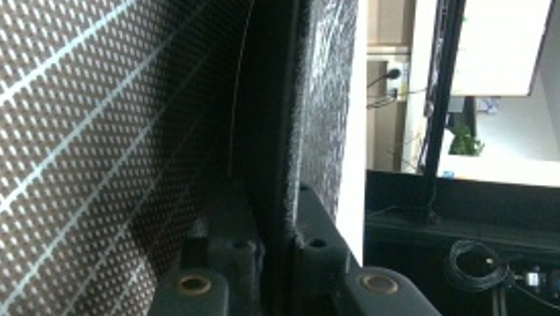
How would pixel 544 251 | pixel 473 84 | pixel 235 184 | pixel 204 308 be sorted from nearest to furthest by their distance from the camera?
pixel 204 308
pixel 235 184
pixel 544 251
pixel 473 84

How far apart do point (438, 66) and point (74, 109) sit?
4.275ft

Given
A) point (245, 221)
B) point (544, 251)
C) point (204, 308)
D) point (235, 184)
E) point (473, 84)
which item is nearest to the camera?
point (204, 308)

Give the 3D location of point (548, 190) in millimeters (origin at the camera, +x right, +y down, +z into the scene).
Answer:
(853, 108, 1532)

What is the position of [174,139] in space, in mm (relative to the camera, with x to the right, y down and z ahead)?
(-27, -5, 108)

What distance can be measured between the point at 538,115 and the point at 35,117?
14.966 ft

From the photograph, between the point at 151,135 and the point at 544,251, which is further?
the point at 544,251

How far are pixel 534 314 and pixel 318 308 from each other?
1.676m

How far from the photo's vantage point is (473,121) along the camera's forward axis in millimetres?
4211

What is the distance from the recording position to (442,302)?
1.585 m

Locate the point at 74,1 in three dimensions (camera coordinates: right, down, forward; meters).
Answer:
(-0.034, -0.026, 0.070)

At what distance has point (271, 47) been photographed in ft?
0.306

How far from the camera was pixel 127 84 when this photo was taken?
8.6 cm

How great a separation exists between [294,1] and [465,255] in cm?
161.4

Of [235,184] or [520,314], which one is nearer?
[235,184]

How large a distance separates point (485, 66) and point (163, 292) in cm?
223.7

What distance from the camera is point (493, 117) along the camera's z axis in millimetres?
4197

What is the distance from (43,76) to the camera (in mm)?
64

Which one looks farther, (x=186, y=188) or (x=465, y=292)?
(x=465, y=292)

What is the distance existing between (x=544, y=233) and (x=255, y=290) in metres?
1.695

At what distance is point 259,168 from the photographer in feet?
0.312

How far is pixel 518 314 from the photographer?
149.7 cm

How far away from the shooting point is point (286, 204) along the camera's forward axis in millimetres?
83
